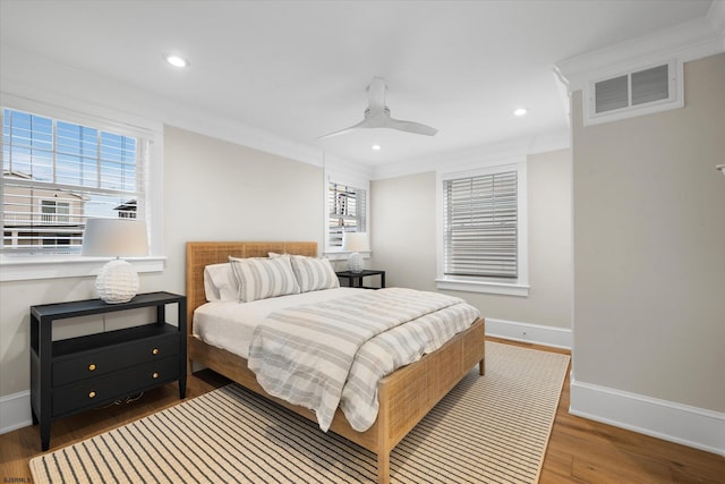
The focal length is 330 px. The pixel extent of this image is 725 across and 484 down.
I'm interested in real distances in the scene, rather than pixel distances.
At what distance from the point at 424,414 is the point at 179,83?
124 inches

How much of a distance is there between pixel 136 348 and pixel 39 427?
0.76 m

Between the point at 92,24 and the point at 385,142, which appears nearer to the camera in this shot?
the point at 92,24

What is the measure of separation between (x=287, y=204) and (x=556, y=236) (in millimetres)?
3384

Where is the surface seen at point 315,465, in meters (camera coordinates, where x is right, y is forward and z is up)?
(-0.27, 1.87, -1.28)

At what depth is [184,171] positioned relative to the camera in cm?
320

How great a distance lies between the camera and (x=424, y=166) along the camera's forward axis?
5059 millimetres

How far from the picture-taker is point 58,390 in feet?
6.78

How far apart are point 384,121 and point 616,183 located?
1.76 meters

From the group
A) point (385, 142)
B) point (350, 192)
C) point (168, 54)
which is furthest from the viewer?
point (350, 192)

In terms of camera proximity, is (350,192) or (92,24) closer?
(92,24)

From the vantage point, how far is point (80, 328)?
254 cm

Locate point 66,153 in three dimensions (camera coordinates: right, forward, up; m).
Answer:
(-2.30, 2.53, 0.69)

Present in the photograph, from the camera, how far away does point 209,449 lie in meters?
2.00

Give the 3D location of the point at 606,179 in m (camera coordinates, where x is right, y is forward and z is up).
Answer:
(1.76, 2.35, 0.45)

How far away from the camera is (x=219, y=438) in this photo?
2.12 metres

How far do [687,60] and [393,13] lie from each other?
6.31ft

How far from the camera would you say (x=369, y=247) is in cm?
568

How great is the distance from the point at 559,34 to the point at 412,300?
2.15 metres

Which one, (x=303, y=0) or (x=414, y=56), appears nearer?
(x=303, y=0)

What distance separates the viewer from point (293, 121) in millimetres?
3588

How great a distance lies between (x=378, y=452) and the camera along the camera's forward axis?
1.71m

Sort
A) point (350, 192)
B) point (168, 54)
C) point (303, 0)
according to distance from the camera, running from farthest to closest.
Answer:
1. point (350, 192)
2. point (168, 54)
3. point (303, 0)
